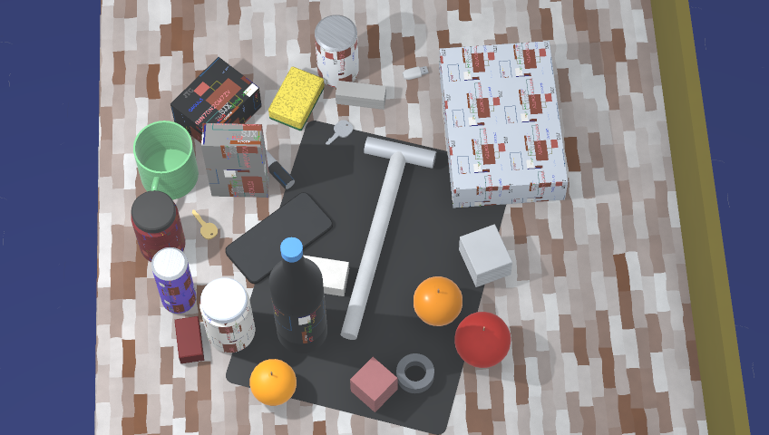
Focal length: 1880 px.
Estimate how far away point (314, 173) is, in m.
2.93
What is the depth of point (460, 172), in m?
2.86
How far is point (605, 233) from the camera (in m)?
2.89
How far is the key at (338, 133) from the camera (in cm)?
304.7
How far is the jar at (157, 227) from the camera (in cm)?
283.6
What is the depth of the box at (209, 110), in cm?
292.7
